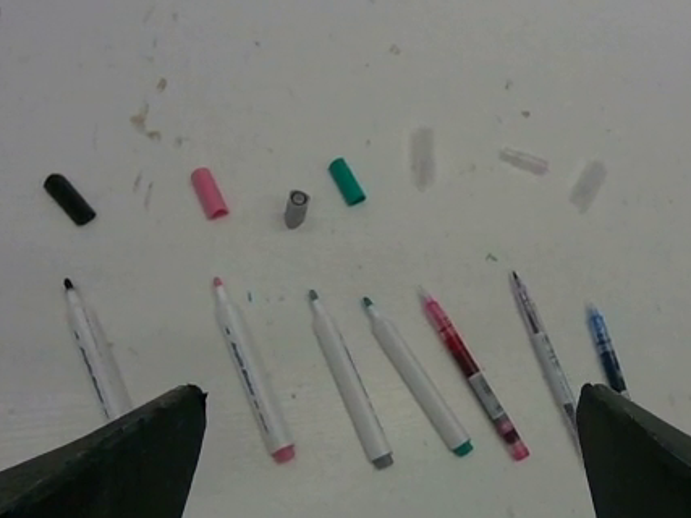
In the image, the sideways direction away from the blue pen seen at (597, 329) for the gripper is left.
The side of the image the white pen seen at (246, 356) must move toward to reach the pink pen seen at (450, 337) is the right.
